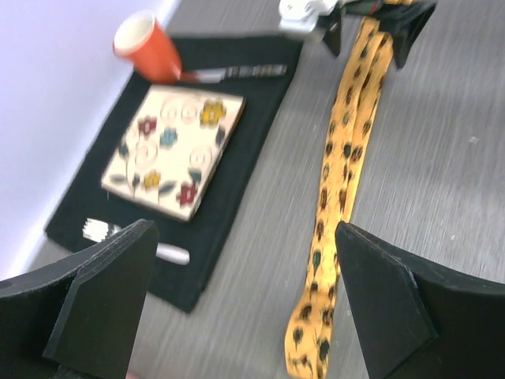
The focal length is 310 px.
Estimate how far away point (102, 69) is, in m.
0.606
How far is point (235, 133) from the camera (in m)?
0.480
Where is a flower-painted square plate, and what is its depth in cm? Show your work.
Pixel: (167, 154)
Endpoints: (144, 205), (196, 90)
Span in the image = sqrt((196 - 144)^2 + (205 - 90)^2) = 126 px
Real span ≈ 21.6 cm
Distance = focal length * real span / span in the image = 310 * 21.6 / 126 = 53.1 cm
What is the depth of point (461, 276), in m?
0.082
